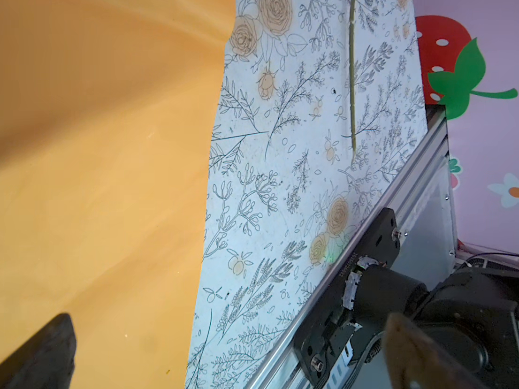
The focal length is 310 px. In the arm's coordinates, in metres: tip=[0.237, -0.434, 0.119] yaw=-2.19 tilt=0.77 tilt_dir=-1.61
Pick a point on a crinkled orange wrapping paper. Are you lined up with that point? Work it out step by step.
Crinkled orange wrapping paper: at (14, 4)
Where the gripper would land if lowered straight down: (109, 237)
Offset right in the picture ≈ -0.039 m
Offset up in the picture ≈ 0.108 m
Picture right, in the arm's axes = (cos(yaw), sin(yaw)) = (cos(-2.19), sin(-2.19)) = (-0.580, -0.814)
Picture up, in the arm's axes = (-sin(yaw), cos(yaw)) = (0.814, -0.580)
Move = offset right × picture right + offset up × picture up = -0.039 × (-0.580, -0.814) + 0.108 × (0.814, -0.580) = (0.111, -0.031) m
New position = tip + move = (0.237, -0.434) + (0.111, -0.031) = (0.348, -0.465) m
Distance to move = √(0.111² + (-0.031)²) = 0.115 m
Lined up (within 0.02 m)? 0.115 ≥ 0.02, so no
